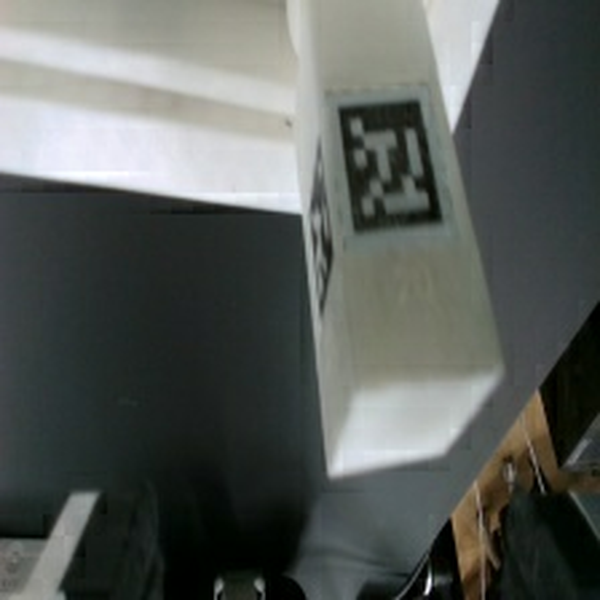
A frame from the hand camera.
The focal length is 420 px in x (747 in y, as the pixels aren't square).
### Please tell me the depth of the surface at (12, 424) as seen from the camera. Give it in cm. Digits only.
28.0

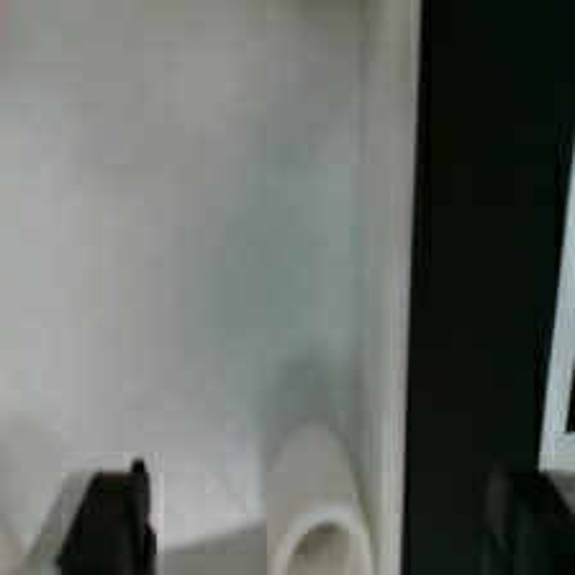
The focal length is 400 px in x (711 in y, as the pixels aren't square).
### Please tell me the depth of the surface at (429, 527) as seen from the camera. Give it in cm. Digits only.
16.7

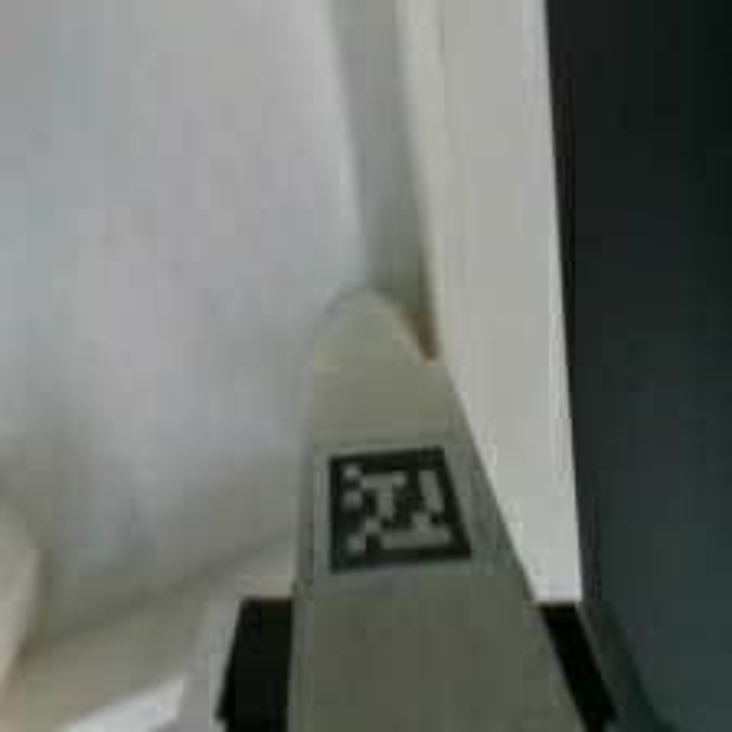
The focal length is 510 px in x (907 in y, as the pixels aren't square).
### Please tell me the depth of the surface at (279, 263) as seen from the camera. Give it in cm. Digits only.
13.4

